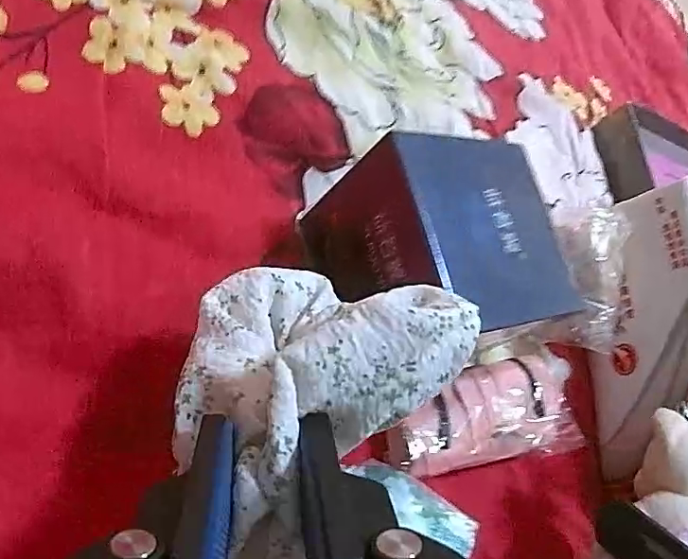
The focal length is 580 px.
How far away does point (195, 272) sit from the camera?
19.9 cm

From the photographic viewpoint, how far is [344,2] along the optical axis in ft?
0.924

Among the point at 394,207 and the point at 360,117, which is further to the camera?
the point at 360,117

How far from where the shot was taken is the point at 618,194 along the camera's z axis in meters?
0.371

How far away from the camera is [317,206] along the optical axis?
23.6cm

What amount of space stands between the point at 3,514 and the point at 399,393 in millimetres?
119

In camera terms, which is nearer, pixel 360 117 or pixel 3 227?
pixel 3 227

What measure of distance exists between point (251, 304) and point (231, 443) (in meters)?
0.039

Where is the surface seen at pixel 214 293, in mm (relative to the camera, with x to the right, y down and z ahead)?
(-32, 4, 142)

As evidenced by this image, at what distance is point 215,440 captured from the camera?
108 mm

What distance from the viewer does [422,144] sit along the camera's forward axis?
7.86 inches

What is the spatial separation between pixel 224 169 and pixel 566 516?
0.228 meters

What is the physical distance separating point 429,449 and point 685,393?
14.1 cm

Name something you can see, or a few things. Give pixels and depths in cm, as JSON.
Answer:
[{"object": "pink wrapped pack", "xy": [492, 410], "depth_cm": 23.8}, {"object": "dark blue box", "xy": [464, 225], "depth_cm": 19.5}, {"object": "floral white cloth", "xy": [321, 350], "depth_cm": 13.5}]

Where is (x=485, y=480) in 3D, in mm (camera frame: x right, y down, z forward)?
(64, 87, 240)

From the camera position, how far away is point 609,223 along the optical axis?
0.271m

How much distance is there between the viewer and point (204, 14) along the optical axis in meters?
0.232

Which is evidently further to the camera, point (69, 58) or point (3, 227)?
point (69, 58)
